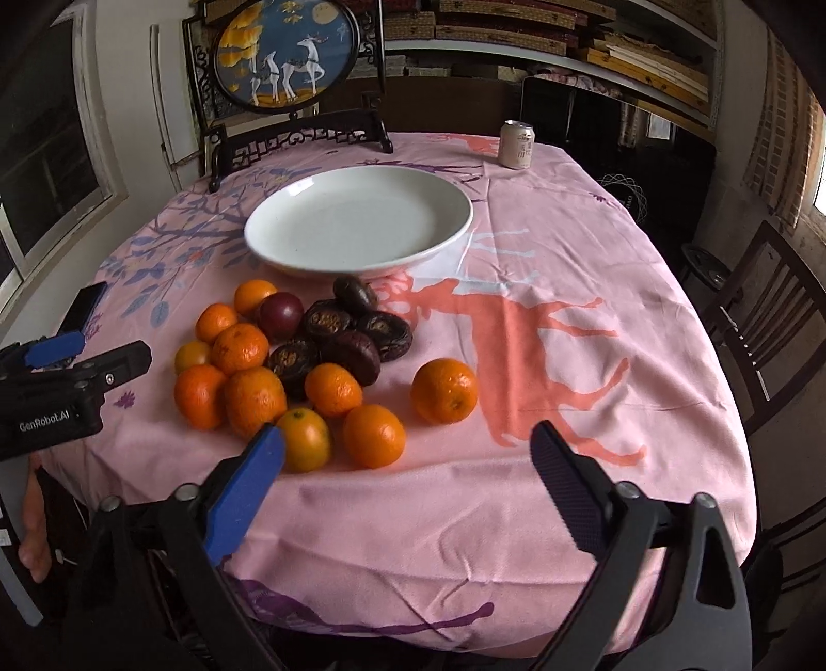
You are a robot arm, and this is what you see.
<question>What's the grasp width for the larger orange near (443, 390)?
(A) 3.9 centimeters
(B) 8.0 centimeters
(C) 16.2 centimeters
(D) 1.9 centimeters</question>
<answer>(A)</answer>
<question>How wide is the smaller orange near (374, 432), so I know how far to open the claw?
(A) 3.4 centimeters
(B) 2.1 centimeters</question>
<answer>(A)</answer>
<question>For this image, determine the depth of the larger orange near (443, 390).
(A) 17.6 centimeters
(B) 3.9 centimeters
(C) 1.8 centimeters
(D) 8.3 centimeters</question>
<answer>(A)</answer>
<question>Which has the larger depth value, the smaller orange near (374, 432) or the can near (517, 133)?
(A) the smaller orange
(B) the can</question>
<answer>(B)</answer>
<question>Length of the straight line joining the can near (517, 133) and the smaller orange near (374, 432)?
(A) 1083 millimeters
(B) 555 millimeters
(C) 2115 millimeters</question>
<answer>(B)</answer>
